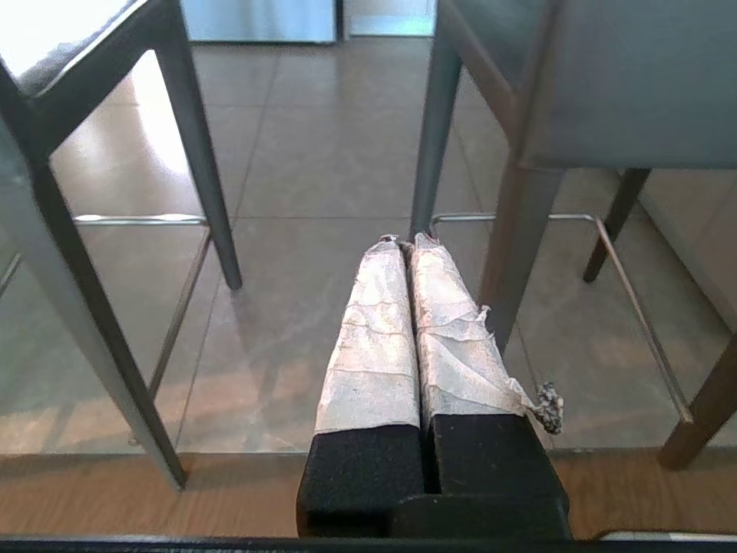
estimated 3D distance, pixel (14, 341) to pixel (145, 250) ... 31.6 centimeters
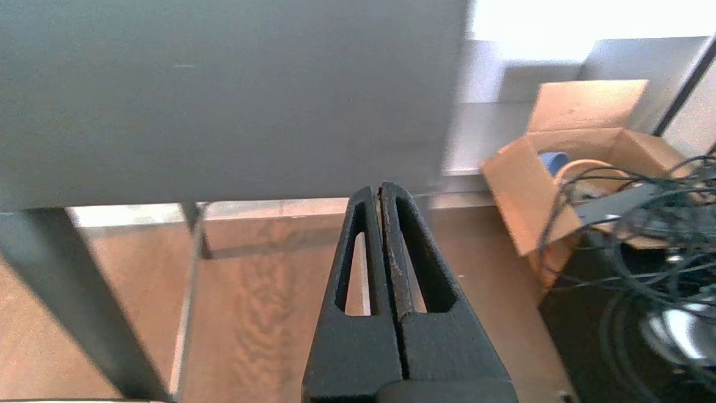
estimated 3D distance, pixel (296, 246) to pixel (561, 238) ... 57.7 centimeters
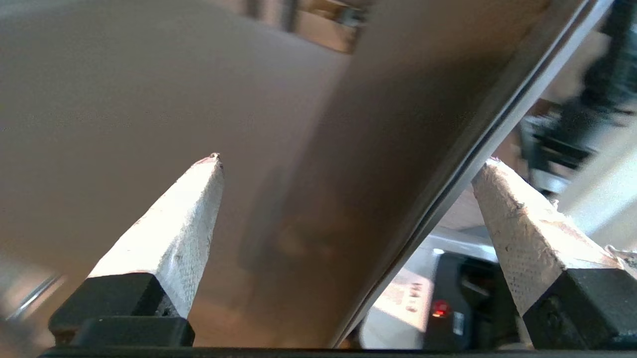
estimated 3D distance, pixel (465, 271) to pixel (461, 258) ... 2.9 centimeters
